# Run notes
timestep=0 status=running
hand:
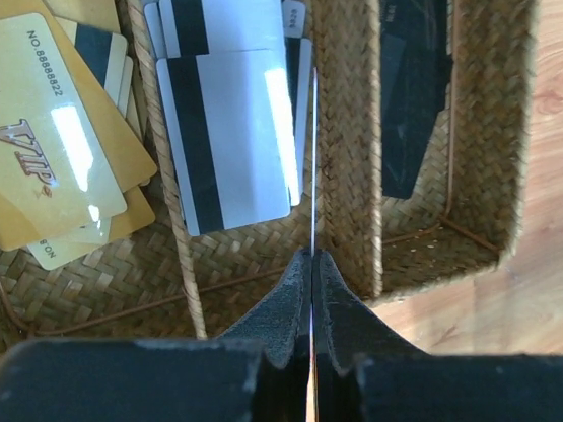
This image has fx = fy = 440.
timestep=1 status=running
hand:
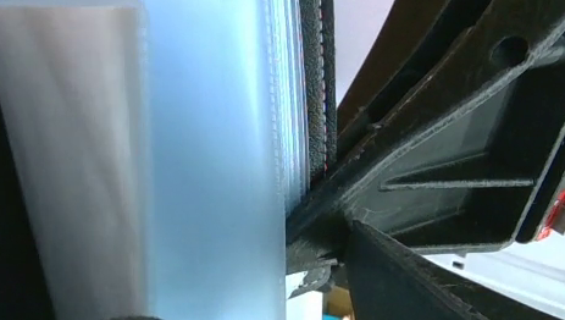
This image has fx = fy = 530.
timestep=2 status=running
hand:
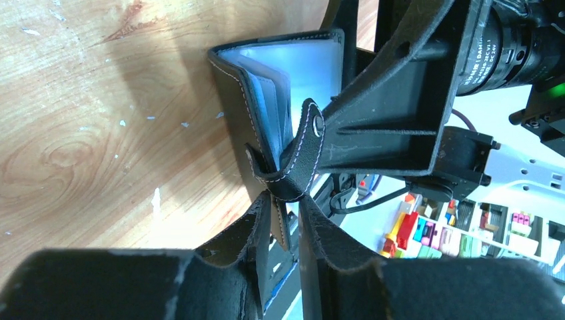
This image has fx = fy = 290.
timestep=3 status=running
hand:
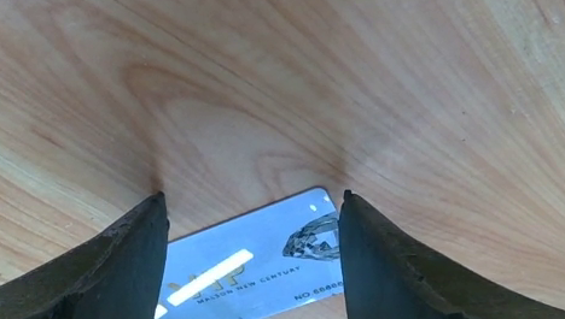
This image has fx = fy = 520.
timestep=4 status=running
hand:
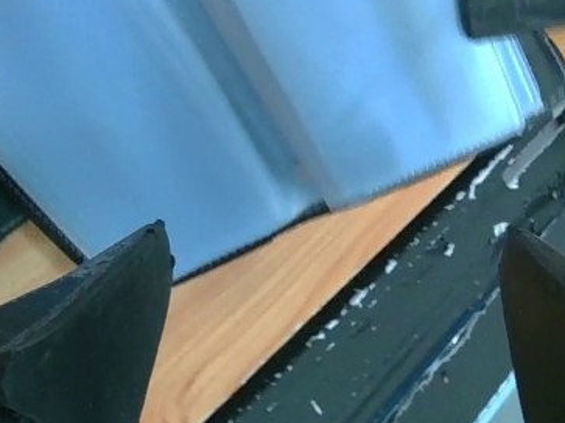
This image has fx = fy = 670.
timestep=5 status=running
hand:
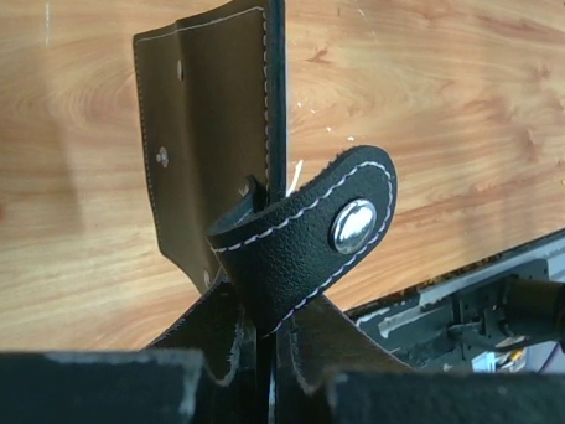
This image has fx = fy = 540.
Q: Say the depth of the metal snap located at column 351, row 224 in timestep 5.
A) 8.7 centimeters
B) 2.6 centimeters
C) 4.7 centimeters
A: A) 8.7 centimeters
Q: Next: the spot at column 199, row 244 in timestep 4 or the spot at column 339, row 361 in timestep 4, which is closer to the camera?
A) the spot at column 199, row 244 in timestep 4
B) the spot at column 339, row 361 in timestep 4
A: A) the spot at column 199, row 244 in timestep 4
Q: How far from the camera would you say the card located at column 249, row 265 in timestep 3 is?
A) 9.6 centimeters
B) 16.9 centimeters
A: B) 16.9 centimeters
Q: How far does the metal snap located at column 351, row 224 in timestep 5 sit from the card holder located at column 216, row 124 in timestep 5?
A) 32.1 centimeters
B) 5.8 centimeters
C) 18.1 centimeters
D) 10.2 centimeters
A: B) 5.8 centimeters
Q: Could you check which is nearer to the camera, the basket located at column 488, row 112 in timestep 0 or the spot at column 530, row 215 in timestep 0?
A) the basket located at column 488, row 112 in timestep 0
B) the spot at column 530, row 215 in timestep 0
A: A) the basket located at column 488, row 112 in timestep 0
